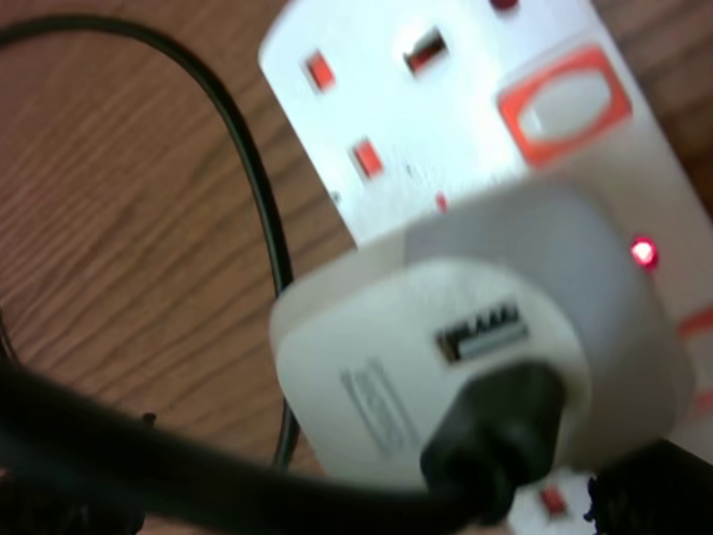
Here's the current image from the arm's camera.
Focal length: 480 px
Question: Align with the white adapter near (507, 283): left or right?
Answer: Right.

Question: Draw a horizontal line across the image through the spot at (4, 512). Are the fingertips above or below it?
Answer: Above.

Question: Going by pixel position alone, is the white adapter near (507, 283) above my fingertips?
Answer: Yes.

